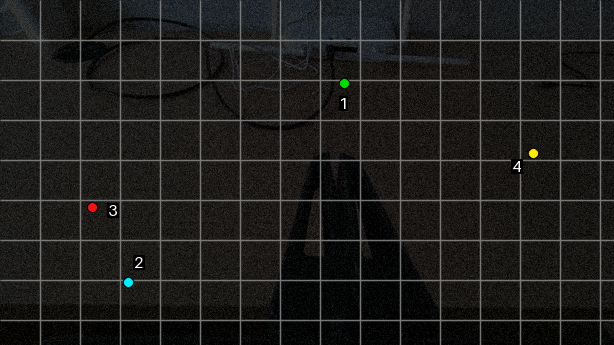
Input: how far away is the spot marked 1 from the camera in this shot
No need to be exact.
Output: approx. 20in
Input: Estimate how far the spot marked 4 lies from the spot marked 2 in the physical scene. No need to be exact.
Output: approx. 20in
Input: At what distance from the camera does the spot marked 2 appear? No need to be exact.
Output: approx. 11in
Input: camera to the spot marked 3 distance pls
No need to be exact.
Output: approx. 13in
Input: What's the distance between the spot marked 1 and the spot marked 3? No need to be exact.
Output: approx. 15in
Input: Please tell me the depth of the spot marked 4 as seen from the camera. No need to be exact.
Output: approx. 16in
